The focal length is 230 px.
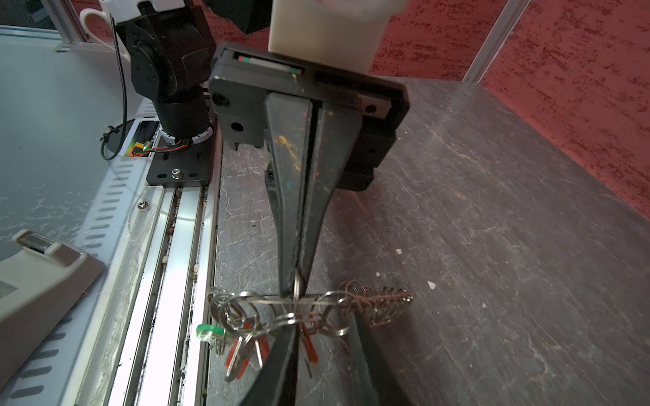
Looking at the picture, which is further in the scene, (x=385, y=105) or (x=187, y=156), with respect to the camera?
(x=187, y=156)

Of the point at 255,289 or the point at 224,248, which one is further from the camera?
the point at 224,248

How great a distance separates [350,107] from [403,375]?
0.718 ft

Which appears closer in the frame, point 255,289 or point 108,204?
point 255,289

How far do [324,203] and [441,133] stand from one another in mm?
466

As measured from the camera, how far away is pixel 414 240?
29.6cm

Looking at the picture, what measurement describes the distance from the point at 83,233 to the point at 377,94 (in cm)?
30.9

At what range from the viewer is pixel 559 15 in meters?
0.53

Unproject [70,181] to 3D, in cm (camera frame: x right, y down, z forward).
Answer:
(-29.5, -1.6, 26.8)

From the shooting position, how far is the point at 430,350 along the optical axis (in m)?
0.22

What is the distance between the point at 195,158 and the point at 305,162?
0.27 meters

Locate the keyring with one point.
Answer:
[372, 298]

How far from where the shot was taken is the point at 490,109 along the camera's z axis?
58.4 cm

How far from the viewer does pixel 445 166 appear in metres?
0.41

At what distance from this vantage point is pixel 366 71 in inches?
4.94

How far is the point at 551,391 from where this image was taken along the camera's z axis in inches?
8.40

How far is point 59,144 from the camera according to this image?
29.9 centimetres

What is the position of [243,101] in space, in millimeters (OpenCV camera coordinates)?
(-37, -42, 108)
